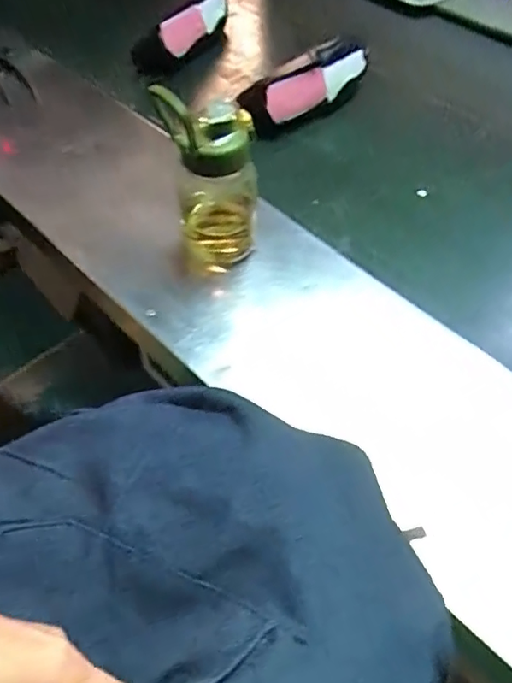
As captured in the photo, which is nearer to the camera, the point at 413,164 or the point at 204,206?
the point at 204,206

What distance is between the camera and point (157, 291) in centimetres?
67.7

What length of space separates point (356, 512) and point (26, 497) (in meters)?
0.244

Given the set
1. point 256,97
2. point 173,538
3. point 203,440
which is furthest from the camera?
point 256,97

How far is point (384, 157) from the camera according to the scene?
832 mm

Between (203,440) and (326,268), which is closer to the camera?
(203,440)

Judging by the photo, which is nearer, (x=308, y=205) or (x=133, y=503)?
(x=133, y=503)

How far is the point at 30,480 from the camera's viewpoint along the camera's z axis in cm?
41.6

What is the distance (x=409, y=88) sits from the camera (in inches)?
36.63

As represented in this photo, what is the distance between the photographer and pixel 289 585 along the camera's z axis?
1.192ft

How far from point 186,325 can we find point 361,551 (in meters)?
0.323

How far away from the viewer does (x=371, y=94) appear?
2.998ft

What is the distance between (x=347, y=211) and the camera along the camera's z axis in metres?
0.776

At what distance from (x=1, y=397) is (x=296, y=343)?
3.754 ft

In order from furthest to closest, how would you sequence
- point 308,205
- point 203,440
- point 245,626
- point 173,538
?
point 308,205 → point 203,440 → point 173,538 → point 245,626

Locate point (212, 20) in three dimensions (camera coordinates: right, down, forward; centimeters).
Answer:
(-8.8, -64.7, 111.5)

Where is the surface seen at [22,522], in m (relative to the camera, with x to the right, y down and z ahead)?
(-0.168, 0.130, 0.398)

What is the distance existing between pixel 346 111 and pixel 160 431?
26.76 inches

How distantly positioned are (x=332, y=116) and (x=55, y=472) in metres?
0.719

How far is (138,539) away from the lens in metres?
0.389

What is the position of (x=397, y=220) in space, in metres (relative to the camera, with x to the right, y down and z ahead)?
(0.198, -0.169, 0.767)

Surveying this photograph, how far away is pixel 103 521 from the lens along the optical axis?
39.3 centimetres

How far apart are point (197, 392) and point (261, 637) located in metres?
0.210
